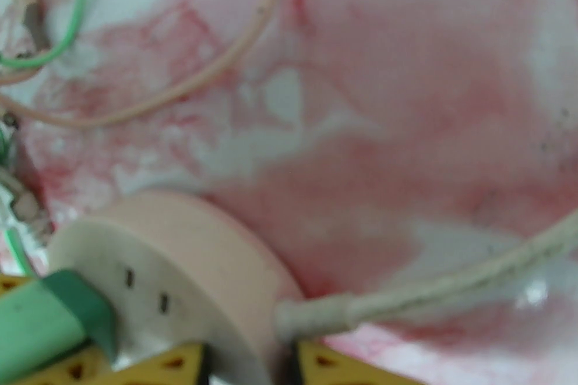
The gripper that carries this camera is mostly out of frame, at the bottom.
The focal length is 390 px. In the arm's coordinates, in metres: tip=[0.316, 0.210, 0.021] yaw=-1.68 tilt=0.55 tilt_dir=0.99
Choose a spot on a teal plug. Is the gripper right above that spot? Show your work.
Teal plug: at (31, 327)
Going straight down, the gripper lands at: (260, 365)
Gap right in the image ≈ -0.053 m
Gap up in the image ≈ 0.008 m
Image right, in the arm's axes = (cos(yaw), sin(yaw)) = (cos(-1.68), sin(-1.68)) = (-0.109, -0.994)
Image up, in the arm's axes = (-sin(yaw), cos(yaw)) = (0.994, -0.109)
Move = gap right × image right + gap up × image up = -0.053 × (-0.109, -0.994) + 0.008 × (0.994, -0.109) = (0.014, 0.052) m
New position = tip + move = (0.316, 0.210) + (0.014, 0.052) = (0.330, 0.262) m
Distance to move = √(0.014² + 0.052²) = 0.054 m
Lined up (within 0.02 m)? 0.054 ≥ 0.02, so no
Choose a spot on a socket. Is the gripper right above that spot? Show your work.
Socket: at (183, 275)
Going straight down, the gripper lands at: (260, 365)
Gap right in the image ≈ -0.019 m
Gap up in the image ≈ 0.024 m
Image right, in the arm's axes = (cos(yaw), sin(yaw)) = (cos(-1.68), sin(-1.68)) = (-0.109, -0.994)
Image up, in the arm's axes = (-sin(yaw), cos(yaw)) = (0.994, -0.109)
Move = gap right × image right + gap up × image up = -0.019 × (-0.109, -0.994) + 0.024 × (0.994, -0.109) = (0.026, 0.016) m
New position = tip + move = (0.316, 0.210) + (0.026, 0.016) = (0.342, 0.226) m
Distance to move = √(0.026² + 0.016²) = 0.031 m
Lined up (within 0.02 m)? 0.031 ≥ 0.02, so no
